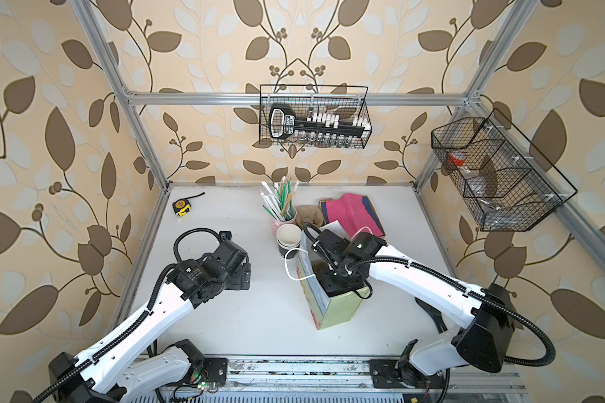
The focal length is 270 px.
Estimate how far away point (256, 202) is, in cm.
91.9
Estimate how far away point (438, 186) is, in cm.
114.5
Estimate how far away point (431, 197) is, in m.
1.199
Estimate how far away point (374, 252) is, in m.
0.533
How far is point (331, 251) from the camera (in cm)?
60.4
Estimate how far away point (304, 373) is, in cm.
76.8
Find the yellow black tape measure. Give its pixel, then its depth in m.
(182, 207), 1.110 m
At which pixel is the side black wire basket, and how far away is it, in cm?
(485, 165), 82.5 cm
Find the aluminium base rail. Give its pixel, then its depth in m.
(261, 382), 0.743 m
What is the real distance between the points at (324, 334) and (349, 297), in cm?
24.6
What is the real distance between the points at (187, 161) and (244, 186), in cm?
27.0
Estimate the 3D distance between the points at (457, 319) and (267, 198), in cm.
60.4
